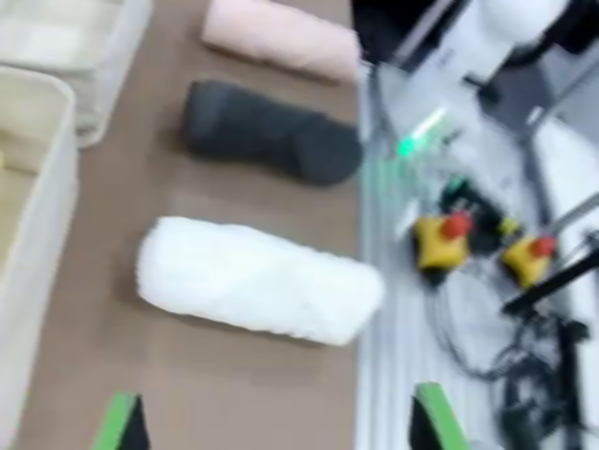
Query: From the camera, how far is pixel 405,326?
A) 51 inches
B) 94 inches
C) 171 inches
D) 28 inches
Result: D)
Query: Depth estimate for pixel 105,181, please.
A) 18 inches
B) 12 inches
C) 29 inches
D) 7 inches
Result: A)
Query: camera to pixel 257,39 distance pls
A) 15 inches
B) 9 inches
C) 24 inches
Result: C)
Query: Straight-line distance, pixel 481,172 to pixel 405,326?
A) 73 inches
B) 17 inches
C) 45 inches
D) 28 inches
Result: B)
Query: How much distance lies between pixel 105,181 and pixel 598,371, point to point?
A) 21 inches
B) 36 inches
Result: B)
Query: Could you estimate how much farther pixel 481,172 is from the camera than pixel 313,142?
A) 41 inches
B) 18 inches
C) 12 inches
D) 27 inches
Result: B)
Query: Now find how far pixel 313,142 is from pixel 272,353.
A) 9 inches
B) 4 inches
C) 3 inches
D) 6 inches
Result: A)
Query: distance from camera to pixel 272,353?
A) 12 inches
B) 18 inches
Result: B)
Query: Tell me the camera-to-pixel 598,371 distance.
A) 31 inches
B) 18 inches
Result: A)
